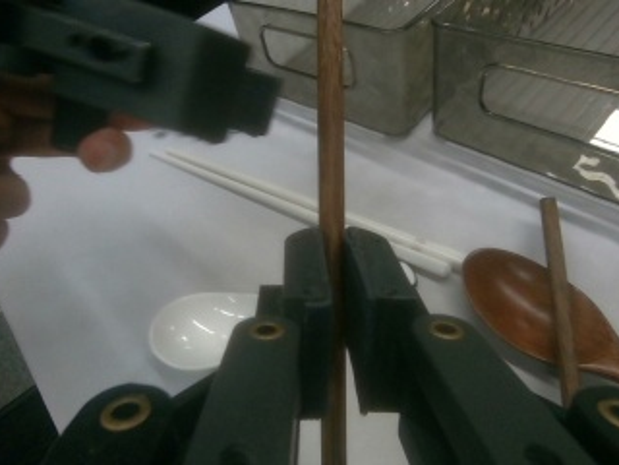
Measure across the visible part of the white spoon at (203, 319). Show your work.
Actual size ≈ 3.9 cm
Endpoints: (203, 293), (203, 369)
Apparent size = 369 − 293 = 76 px
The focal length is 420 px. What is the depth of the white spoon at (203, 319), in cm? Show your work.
Distance from the camera = focal length × actual size / apparent size = 420 × 3.9 / 76 = 21.6 cm
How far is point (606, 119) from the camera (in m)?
0.19
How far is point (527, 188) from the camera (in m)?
0.23
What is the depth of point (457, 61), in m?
0.22
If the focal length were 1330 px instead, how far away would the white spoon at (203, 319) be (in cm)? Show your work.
Distance from the camera = focal length × actual size / apparent size = 1330 × 3.9 / 76 = 68.2 cm
